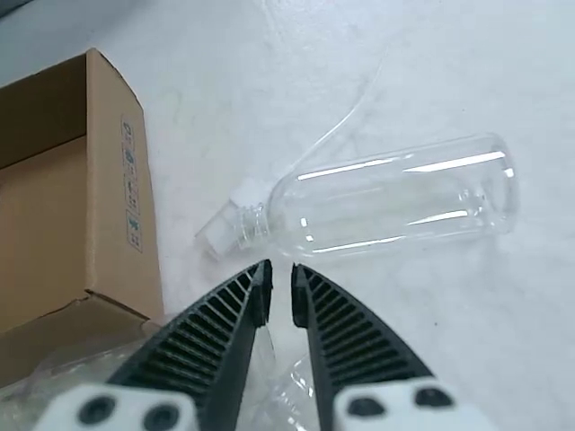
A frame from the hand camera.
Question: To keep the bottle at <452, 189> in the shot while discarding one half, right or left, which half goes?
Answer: Left

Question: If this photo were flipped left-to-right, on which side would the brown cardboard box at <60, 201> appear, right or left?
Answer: Right

